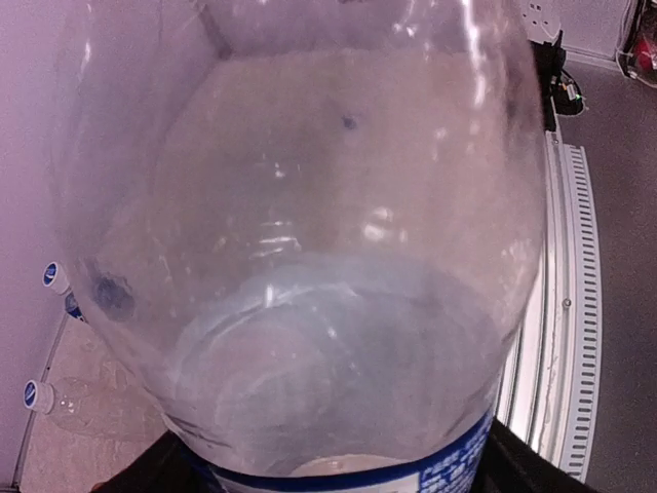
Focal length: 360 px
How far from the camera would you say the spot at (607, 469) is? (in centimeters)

27.3 cm

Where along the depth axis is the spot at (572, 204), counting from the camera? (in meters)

0.441 m

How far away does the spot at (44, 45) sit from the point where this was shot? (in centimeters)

42.6 cm

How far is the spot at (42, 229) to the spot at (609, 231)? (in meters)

0.920 m

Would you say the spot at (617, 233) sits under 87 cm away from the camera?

Yes

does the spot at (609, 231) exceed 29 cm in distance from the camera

Yes

